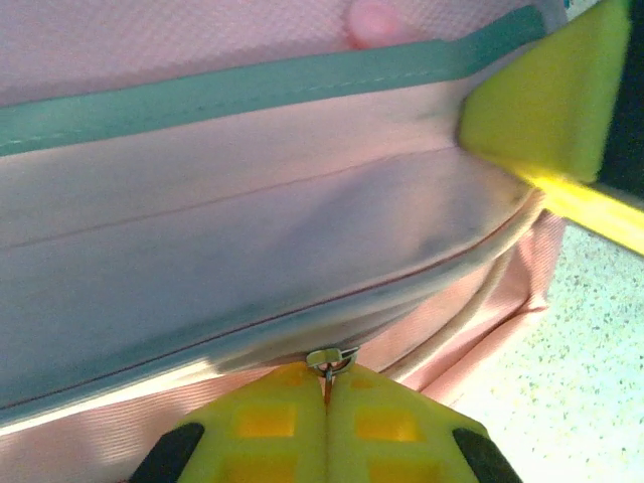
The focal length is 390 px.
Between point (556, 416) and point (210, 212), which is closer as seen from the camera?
point (210, 212)

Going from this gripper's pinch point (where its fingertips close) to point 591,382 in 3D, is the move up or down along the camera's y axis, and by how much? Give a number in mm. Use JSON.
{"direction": "down", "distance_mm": 51}

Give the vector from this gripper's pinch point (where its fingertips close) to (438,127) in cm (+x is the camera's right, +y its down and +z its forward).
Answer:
(2.8, -6.3, 0.6)

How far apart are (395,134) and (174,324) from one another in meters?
0.067

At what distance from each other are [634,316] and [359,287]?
0.802ft

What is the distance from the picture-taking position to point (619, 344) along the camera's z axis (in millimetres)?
237

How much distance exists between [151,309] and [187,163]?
0.031 m

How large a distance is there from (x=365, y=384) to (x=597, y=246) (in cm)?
22.7

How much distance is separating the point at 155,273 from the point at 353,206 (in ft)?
0.150

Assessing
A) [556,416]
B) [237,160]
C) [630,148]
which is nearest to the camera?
[630,148]

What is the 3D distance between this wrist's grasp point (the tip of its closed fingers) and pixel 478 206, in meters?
0.056

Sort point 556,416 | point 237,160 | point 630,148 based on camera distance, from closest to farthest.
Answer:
point 630,148
point 237,160
point 556,416

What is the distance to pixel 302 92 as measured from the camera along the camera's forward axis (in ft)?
0.285

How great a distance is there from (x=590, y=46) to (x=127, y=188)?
95 mm

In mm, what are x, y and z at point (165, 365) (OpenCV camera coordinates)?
(-32, 26, 80)

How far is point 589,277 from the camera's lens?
23.5cm

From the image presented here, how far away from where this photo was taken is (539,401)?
22.6 cm

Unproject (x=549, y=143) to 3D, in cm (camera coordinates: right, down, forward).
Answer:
(4.4, -1.9, 7.5)

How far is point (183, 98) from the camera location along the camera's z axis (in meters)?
0.081

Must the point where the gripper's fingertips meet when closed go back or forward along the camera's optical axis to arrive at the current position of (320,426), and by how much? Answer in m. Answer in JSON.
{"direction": "back", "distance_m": 0.030}

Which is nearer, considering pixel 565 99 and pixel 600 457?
pixel 565 99

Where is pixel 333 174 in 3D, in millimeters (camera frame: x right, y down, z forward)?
(3, -16, 93)

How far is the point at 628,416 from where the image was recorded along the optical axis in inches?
9.33

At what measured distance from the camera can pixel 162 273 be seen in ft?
0.270

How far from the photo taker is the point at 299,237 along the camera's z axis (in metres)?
0.087

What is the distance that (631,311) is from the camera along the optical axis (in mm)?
240

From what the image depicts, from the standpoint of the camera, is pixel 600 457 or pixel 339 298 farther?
pixel 600 457
